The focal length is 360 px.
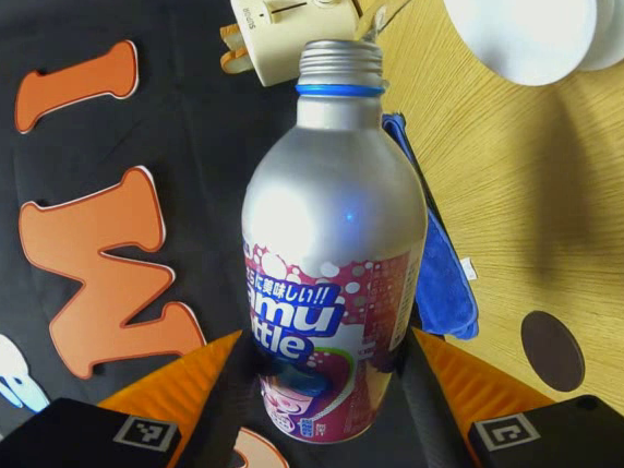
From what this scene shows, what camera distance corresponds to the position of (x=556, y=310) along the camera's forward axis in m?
0.220

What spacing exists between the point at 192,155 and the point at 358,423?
1.578 feet

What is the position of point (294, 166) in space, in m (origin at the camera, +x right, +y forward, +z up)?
(-0.005, 0.094, 0.021)

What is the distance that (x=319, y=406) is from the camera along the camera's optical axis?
118mm

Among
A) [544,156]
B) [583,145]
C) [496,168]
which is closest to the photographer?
[583,145]

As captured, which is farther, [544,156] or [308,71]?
[544,156]

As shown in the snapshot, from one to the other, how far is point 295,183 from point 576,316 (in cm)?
23.9

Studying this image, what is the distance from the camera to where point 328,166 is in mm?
91

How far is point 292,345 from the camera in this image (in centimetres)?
10.9

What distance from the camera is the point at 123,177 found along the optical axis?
50.0 centimetres

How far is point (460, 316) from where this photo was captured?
420 mm

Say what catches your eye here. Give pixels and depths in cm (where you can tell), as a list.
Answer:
- silver water bottle (333, 234)
- dark round coaster (552, 350): 23.8 cm

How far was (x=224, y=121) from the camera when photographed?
0.490m

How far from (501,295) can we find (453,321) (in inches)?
5.65

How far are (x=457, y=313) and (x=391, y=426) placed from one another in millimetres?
288

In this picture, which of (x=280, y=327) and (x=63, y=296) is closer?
(x=280, y=327)

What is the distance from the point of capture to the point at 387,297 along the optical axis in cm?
10.3

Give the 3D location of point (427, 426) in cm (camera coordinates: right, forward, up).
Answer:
(3.4, 8.8, -6.8)
